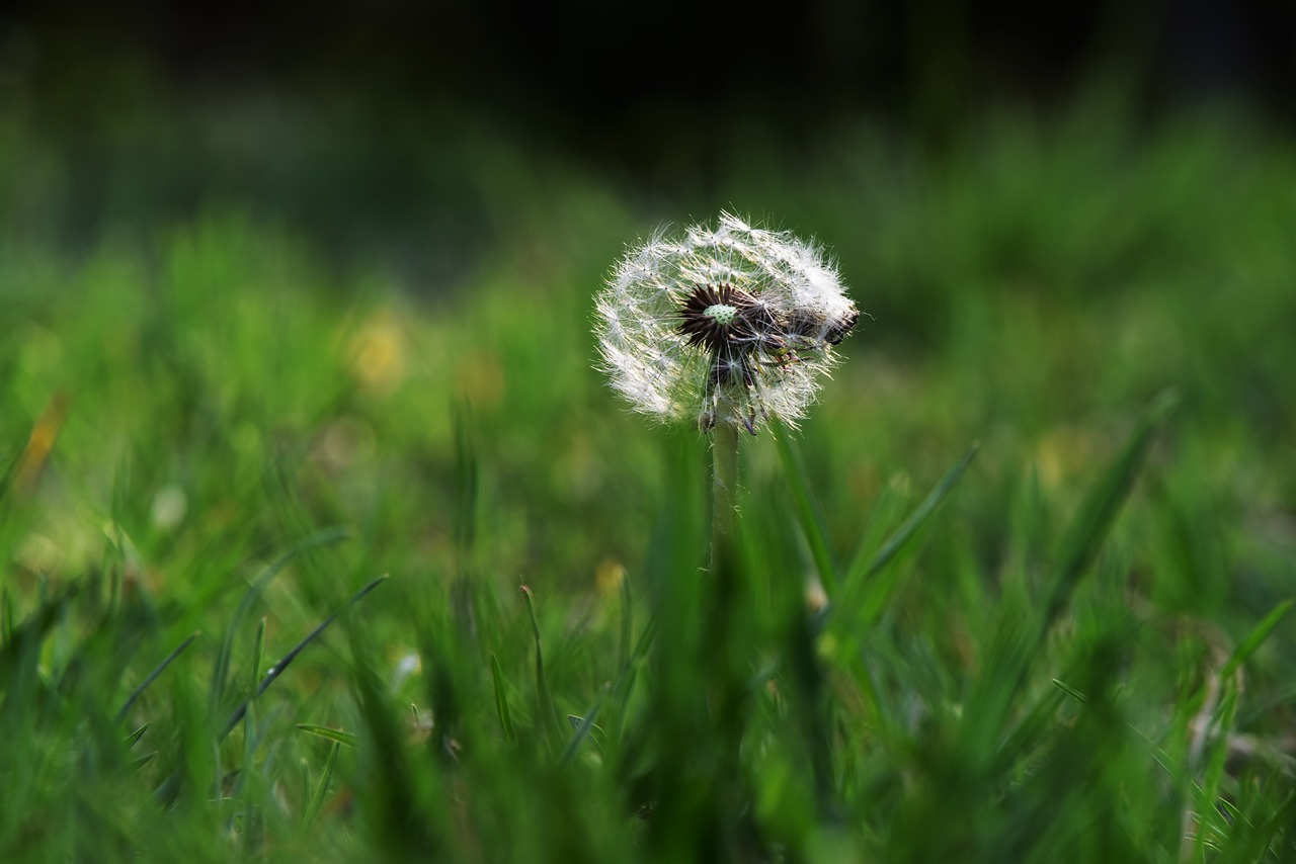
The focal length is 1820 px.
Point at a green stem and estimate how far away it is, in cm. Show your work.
Position in the image: (723, 497)
Edges: (721, 577), (726, 424)
Apparent size = sqrt((726 - 721)^2 + (577 - 424)^2) = 153 px
Real size: about 2.3 cm
Depth = focal length * real size / apparent size = 1820 * 2.3 / 153 = 27.4 cm
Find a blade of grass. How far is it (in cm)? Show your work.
Position in the image: (1061, 588)
Edges: (968, 747), (1167, 392)
Apparent size = sqrt((1167 - 968)^2 + (747 - 392)^2) = 407 px
Real size: about 6.4 cm
Depth = focal length * real size / apparent size = 1820 * 6.4 / 407 = 28.6 cm
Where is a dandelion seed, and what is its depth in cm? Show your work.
Position in the image: (722, 326)
Edges: (597, 336), (857, 315)
Apparent size = sqrt((857 - 597)^2 + (336 - 315)^2) = 261 px
Real size: about 3.9 cm
Depth = focal length * real size / apparent size = 1820 * 3.9 / 261 = 27.2 cm
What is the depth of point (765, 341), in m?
0.263
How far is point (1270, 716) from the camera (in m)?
0.334
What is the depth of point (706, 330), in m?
0.261
